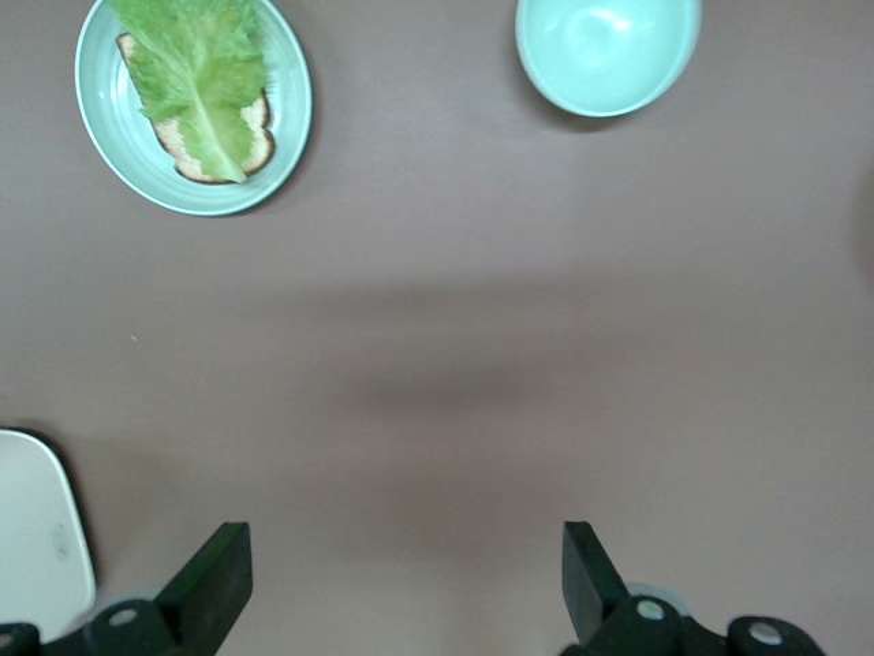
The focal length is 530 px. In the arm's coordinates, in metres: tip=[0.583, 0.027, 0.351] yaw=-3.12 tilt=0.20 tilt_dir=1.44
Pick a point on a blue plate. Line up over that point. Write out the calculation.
Blue plate: pixel (602, 58)
Going straight down, the gripper lands at: (441, 292)
Gap right in the picture ≈ 0.142 m
Gap up in the picture ≈ 0.202 m
Picture right, in the arm's axes = (cos(yaw), sin(yaw)) = (cos(-3.12), sin(-3.12)) = (-1.000, -0.022)
Picture up, in the arm's axes = (-sin(yaw), cos(yaw)) = (0.022, -1.000)
Move = gap right × picture right + gap up × picture up = 0.142 × (-1.000, -0.022) + 0.202 × (0.022, -1.000) = (-0.138, -0.205) m
Goal = tip + move = (0.583, 0.027) + (-0.138, -0.205) = (0.445, -0.178) m
Distance to move = √((-0.138)² + (-0.205)²) = 0.247 m
Lined up already (within 0.02 m)? 0.247 ≥ 0.02, so no
